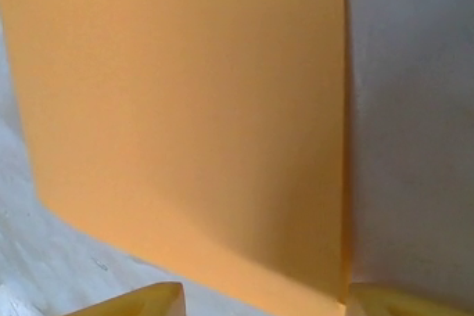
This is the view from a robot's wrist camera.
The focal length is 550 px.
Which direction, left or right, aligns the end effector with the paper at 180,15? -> left
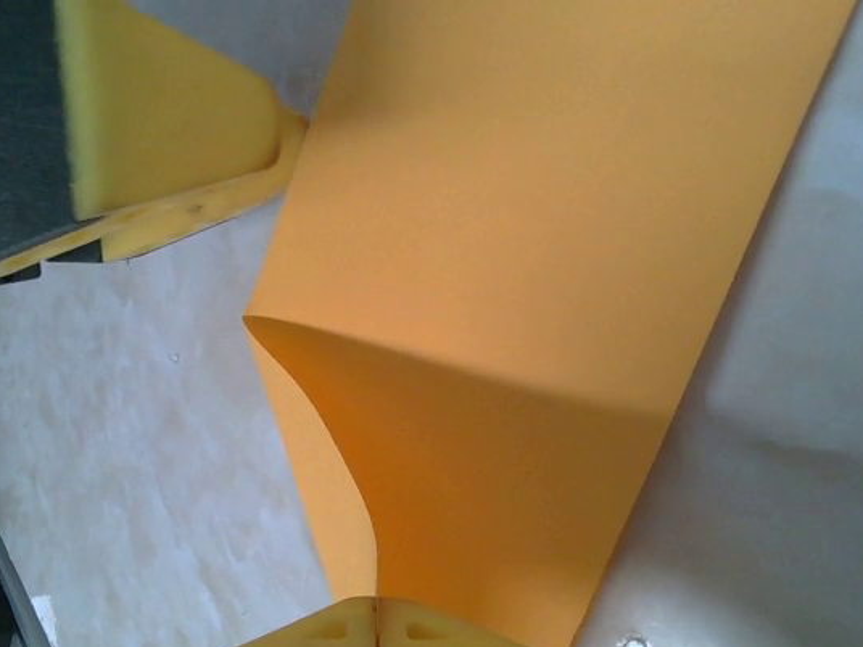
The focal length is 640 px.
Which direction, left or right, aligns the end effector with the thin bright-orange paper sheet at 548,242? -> right
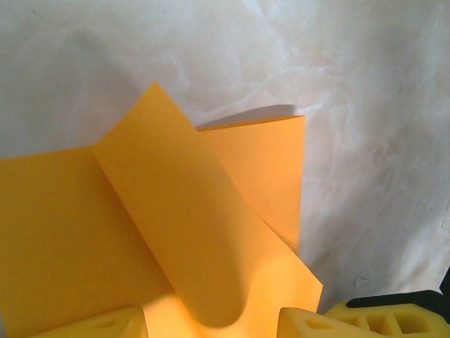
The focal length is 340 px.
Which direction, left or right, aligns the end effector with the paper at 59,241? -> left
